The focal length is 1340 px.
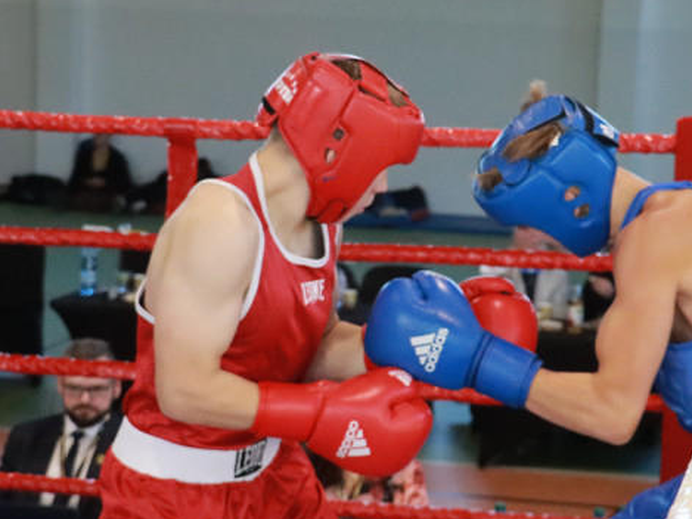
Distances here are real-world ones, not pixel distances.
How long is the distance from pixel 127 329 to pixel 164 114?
4184 millimetres

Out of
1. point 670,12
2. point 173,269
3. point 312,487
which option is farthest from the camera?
point 670,12

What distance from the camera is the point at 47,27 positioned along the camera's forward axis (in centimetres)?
1053

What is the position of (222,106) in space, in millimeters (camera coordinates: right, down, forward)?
(-981, -1207, 10762)

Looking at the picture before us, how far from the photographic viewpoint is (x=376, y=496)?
3.85 meters

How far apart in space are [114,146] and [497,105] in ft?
10.2

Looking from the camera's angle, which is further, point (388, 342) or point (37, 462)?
point (37, 462)

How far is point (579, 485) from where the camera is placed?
611 centimetres

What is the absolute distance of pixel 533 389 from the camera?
5.82ft

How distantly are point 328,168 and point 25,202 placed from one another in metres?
9.65

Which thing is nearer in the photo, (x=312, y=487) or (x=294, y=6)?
(x=312, y=487)

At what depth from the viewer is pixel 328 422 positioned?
1655mm

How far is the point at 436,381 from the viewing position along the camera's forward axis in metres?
1.80

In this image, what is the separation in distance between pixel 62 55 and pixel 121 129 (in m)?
8.31

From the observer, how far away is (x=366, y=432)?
5.45ft

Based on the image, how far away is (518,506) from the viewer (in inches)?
224

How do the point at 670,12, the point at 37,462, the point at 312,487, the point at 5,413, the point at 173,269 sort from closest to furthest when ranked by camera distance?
the point at 173,269 → the point at 312,487 → the point at 37,462 → the point at 5,413 → the point at 670,12

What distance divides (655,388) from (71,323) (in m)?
5.06

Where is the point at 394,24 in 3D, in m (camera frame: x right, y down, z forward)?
(0.37, -1.77, 10.23)

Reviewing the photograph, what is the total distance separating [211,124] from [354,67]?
31.2 inches

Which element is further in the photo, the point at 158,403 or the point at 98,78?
the point at 98,78

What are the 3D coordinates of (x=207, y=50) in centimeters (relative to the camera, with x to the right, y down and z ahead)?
(-109, -164, 1071)

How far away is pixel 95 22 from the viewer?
10.7 metres
